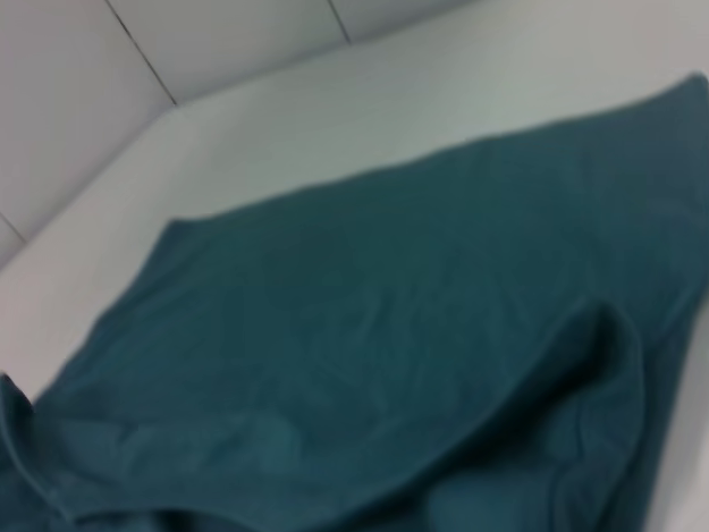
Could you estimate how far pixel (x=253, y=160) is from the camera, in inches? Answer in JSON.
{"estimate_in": 31.9}
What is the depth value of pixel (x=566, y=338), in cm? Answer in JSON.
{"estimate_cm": 31.5}
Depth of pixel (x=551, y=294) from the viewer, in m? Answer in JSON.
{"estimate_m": 0.390}
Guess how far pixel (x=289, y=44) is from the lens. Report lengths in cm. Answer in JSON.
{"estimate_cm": 103.2}
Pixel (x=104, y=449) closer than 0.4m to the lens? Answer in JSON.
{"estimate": false}
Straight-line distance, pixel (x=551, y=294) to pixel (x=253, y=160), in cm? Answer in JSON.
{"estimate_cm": 49.8}
